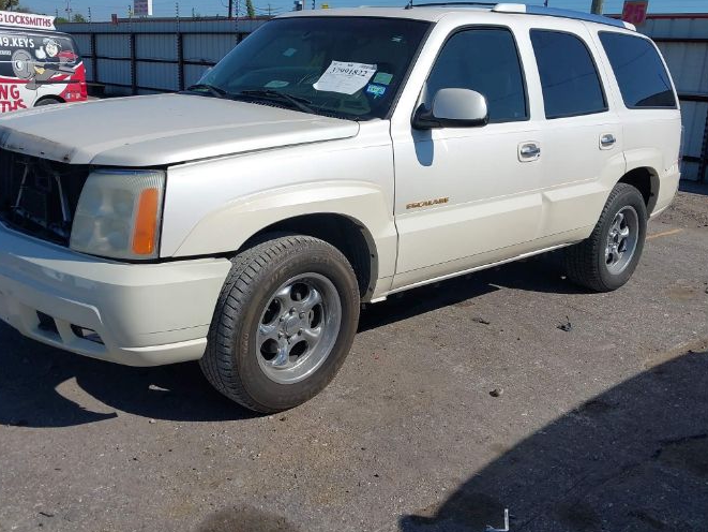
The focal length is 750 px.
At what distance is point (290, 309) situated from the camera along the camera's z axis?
361 centimetres

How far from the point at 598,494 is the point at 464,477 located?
1.84 feet

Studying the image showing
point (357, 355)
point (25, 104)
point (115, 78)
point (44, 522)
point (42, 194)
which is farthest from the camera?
point (115, 78)

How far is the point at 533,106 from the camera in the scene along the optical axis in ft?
15.2

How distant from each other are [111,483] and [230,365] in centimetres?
67

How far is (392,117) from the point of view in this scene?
382cm

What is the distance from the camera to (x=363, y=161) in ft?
12.0

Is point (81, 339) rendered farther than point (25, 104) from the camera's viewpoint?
No

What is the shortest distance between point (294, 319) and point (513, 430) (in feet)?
3.97

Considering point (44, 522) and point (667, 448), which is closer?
point (44, 522)

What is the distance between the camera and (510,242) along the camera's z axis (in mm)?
4680

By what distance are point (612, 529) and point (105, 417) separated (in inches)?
91.1

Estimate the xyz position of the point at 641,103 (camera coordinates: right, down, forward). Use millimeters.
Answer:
(2174, -1230, 5641)

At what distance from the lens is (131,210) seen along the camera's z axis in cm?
299

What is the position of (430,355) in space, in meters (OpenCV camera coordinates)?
(0.46, 0.54, 4.53)

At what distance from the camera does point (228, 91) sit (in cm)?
443

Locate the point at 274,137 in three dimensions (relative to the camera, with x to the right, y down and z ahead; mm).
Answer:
(-357, -577, 3353)

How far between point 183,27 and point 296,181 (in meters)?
19.5

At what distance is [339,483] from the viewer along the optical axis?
319 centimetres

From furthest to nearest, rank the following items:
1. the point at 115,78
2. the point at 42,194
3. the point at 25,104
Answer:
the point at 115,78, the point at 25,104, the point at 42,194

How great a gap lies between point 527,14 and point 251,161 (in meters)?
2.52

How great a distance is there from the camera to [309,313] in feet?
12.1

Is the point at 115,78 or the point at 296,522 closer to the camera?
the point at 296,522
